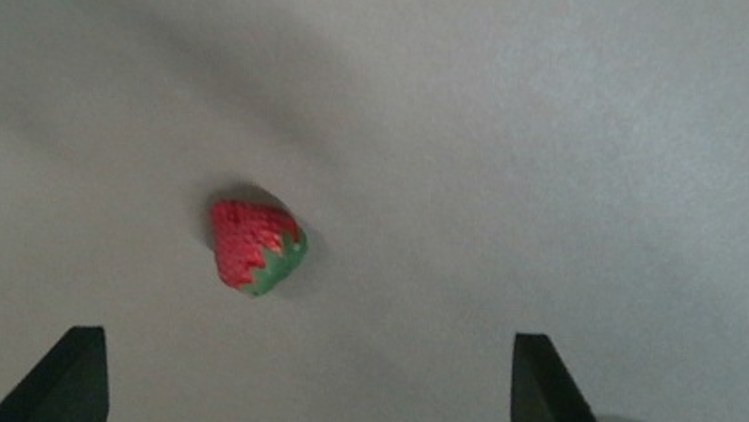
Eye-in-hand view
Operator: how far sideways is the strawberry from the tool tip
Roughly is fine.
Robot: Left by 2 cm.
Operator: According to the camera on the gripper, do we move up or down to point at the strawberry?
Robot: Up.
Operator: In gripper-forward terms, how far away is the strawberry from the tips? Roughly is fine.
Robot: Roughly 7 cm.
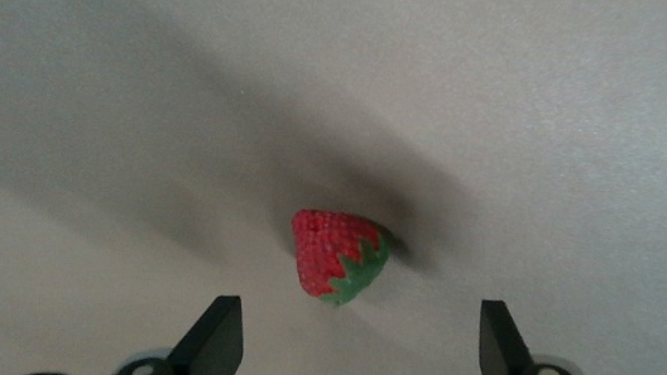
Operator: According to the camera on the gripper, do we move up or down to point at the strawberry?
Robot: Up.
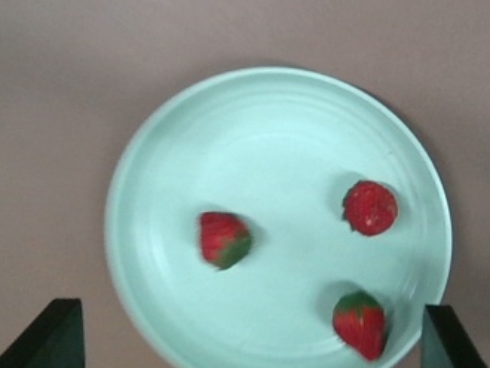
Operator: According to the camera on the gripper, do we move up or down to point at the pale mint-green plate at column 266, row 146?
Robot: Up.
